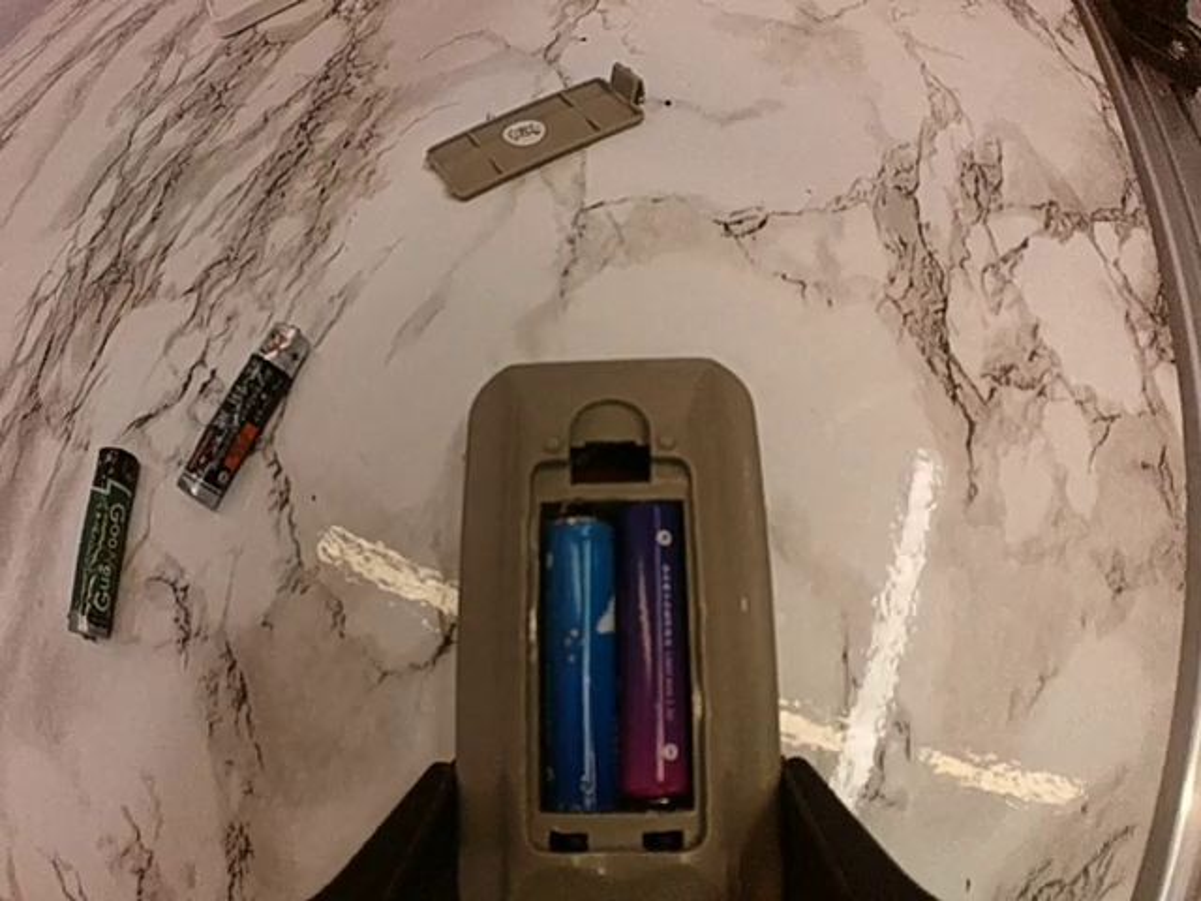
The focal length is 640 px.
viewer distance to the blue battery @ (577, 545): 0.091 metres
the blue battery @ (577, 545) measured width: 0.010 metres
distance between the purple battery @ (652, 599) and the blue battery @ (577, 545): 0.013 metres
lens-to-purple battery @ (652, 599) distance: 0.088 metres
